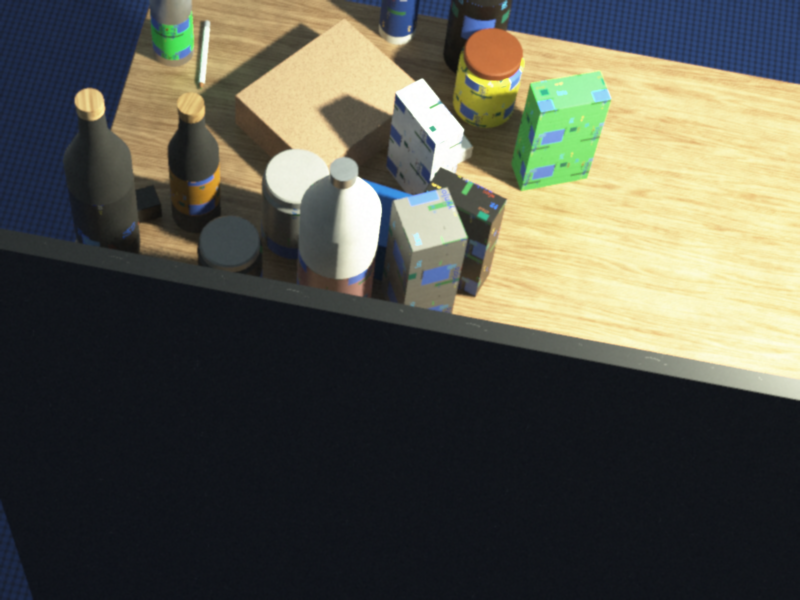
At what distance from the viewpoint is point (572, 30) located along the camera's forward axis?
3.284 metres

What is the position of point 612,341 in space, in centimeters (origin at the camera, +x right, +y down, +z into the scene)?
(25.7, 5.0, 212.3)

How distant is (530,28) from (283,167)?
1.330 m

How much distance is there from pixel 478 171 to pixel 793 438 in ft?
2.507

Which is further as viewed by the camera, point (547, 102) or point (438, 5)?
point (438, 5)

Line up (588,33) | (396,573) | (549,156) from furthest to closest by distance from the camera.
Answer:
(588,33) → (549,156) → (396,573)

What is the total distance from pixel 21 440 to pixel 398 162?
23.43 inches

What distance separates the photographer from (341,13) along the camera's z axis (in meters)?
2.334

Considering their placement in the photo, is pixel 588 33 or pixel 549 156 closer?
pixel 549 156

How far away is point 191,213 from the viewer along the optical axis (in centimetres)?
211.4

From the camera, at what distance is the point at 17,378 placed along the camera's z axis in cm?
174.2

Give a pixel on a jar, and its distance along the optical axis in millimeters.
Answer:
(488, 78), 2168 millimeters

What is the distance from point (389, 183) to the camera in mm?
2209

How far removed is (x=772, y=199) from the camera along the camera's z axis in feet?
7.349

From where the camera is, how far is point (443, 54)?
2.310 meters

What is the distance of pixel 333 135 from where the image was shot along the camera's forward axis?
216.3 cm

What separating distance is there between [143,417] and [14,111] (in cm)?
147.1

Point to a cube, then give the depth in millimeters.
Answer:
(148,204), 2133 millimeters

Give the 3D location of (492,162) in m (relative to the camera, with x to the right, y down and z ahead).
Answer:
(0.118, -0.175, 2.236)
